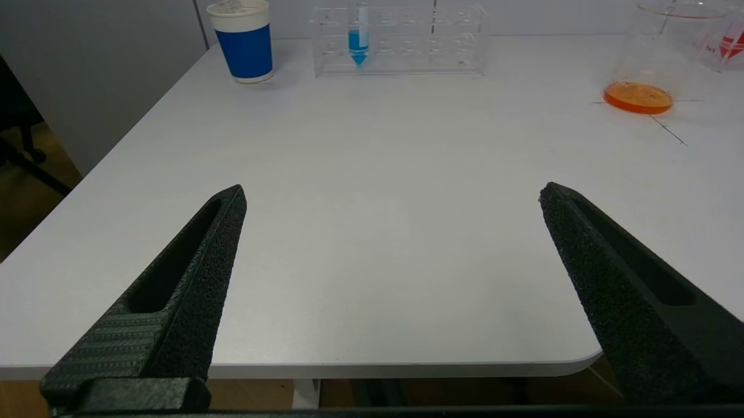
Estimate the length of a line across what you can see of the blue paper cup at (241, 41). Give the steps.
Physical size ≈ 6.3 cm
Endpoints: (220, 43), (270, 39)
Size in pixels = sqrt((270 - 220)^2 + (43 - 39)^2) = 50 px
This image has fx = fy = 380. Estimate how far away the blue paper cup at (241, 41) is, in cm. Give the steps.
Distance = focal length * physical size / size in pixels = 380 * 6.3 / 50 = 47.9 cm
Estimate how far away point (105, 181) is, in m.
0.359
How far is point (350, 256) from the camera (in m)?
0.281
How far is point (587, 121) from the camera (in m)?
0.421
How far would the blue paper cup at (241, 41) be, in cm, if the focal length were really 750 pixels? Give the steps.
Distance = focal length * physical size / size in pixels = 750 * 6.3 / 50 = 94.5 cm
